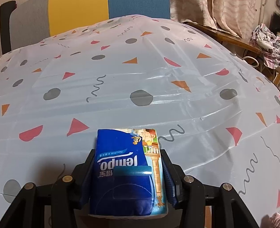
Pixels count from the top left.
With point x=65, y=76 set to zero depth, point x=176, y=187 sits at -14.5 cm.
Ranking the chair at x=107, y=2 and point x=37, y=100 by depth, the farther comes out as the chair at x=107, y=2.
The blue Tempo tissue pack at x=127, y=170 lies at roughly 8.6 cm from the camera.
